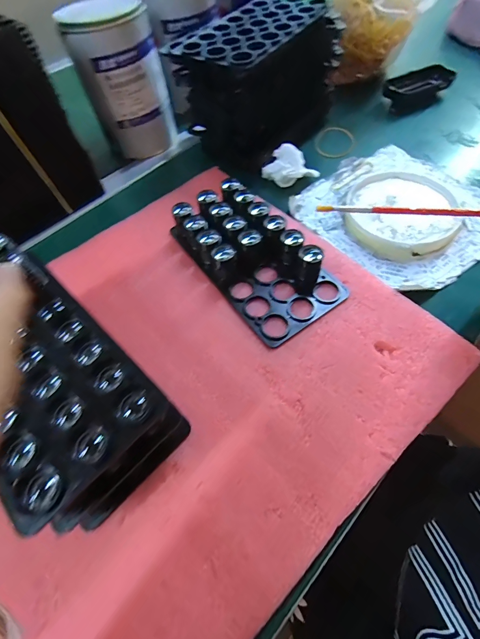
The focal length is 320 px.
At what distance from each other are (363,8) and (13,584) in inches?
28.46

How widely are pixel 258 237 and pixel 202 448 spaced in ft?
0.659

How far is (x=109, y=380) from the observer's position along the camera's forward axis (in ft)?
0.688

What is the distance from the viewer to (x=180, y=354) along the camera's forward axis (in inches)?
11.26

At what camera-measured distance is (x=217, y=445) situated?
0.245 meters

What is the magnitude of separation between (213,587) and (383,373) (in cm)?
19.7

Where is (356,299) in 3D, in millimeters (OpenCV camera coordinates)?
(113, -20, 307)

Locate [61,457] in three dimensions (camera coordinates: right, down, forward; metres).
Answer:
(-0.104, 0.081, 0.184)

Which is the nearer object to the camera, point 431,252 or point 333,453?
point 333,453

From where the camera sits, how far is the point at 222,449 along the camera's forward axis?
243 mm

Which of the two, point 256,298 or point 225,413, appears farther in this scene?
point 256,298

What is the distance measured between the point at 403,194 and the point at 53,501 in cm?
42.6

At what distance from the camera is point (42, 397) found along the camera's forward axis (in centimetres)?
20.2

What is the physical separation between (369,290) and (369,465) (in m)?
0.159

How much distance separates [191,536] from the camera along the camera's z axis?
21.6 cm

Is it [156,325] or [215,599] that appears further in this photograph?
[156,325]

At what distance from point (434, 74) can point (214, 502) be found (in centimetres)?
66.9

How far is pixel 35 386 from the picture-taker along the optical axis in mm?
207

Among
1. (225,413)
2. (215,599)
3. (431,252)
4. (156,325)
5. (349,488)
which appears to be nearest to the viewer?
(215,599)

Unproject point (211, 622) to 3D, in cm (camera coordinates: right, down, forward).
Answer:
(-1.7, 18.5, 19.2)

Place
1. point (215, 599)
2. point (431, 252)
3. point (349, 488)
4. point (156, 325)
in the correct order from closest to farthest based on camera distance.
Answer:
1. point (215, 599)
2. point (349, 488)
3. point (156, 325)
4. point (431, 252)

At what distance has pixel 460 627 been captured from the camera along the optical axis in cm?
21.9

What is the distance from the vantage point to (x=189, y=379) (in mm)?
273
